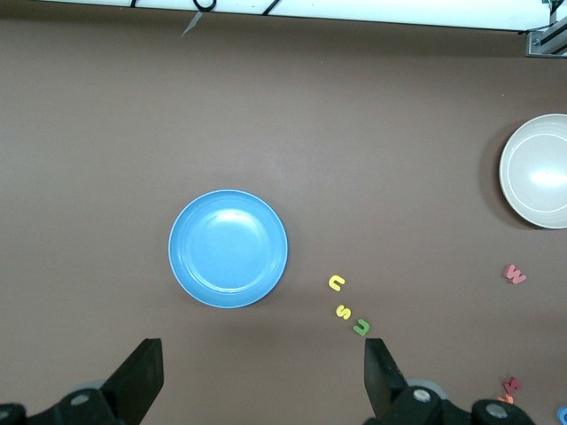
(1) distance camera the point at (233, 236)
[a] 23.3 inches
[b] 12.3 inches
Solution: [a] 23.3 inches
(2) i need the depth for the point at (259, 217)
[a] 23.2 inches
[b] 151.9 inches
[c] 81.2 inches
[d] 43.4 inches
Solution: [a] 23.2 inches
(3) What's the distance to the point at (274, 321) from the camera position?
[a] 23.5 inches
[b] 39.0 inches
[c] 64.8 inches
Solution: [a] 23.5 inches
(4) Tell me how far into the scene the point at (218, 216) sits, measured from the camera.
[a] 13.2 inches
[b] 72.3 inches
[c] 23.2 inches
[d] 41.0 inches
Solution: [c] 23.2 inches
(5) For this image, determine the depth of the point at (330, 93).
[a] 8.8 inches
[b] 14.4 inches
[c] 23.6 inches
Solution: [c] 23.6 inches
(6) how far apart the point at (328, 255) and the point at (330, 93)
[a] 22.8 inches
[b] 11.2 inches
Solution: [b] 11.2 inches
